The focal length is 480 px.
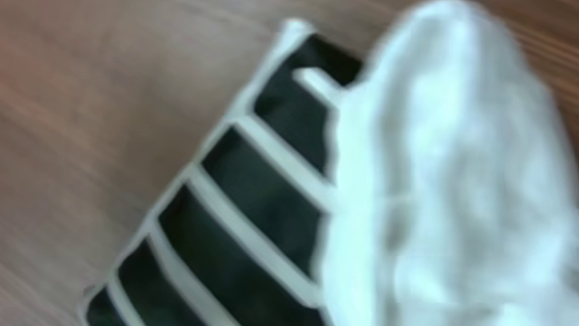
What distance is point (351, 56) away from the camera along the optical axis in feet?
0.682

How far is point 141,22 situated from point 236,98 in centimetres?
7.0

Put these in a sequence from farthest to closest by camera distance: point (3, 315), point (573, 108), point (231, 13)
point (3, 315) → point (231, 13) → point (573, 108)

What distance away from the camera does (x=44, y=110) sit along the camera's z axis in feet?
0.911

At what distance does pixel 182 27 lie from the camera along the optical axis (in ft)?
0.807

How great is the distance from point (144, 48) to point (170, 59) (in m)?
0.017

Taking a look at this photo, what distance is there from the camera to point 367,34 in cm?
21.0

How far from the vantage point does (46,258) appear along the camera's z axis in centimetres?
27.3

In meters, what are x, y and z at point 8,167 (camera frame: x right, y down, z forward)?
(-0.165, 0.003, 0.286)

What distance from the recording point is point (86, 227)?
263 millimetres

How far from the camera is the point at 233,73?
0.767ft

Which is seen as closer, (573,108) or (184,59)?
(573,108)

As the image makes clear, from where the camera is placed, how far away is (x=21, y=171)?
282 mm

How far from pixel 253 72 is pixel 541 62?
0.125m

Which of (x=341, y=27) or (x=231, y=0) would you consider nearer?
(x=341, y=27)

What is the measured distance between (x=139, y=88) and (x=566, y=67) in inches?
7.86

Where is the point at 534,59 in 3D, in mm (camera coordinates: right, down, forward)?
(97, -41, 185)

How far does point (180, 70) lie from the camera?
0.245 meters

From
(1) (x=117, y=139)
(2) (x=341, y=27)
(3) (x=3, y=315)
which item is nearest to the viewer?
(2) (x=341, y=27)

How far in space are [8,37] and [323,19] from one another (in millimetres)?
195

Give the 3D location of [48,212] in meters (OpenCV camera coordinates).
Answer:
(-0.136, 0.028, 0.273)

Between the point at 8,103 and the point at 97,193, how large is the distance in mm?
85

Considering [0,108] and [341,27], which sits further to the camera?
[0,108]
